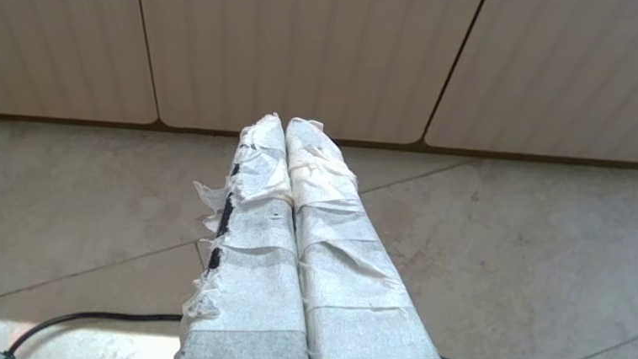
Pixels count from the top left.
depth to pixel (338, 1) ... 27.5 inches
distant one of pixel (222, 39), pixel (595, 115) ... Pixel (595, 115)
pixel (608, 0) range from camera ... 27.8 inches
